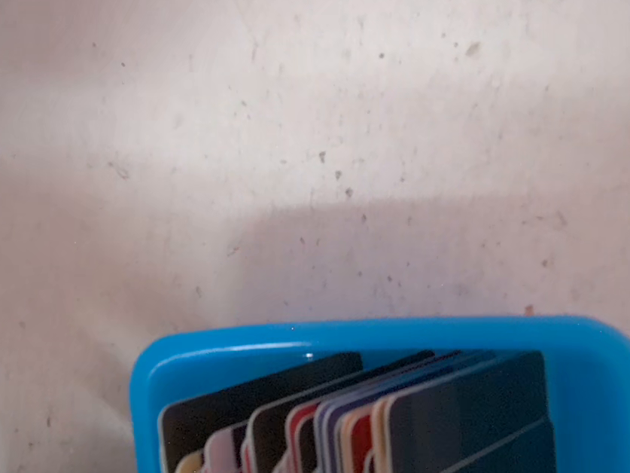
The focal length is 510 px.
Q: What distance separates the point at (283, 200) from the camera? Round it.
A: 13 cm
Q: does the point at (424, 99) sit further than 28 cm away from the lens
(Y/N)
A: N
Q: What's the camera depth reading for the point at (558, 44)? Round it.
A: 11 cm
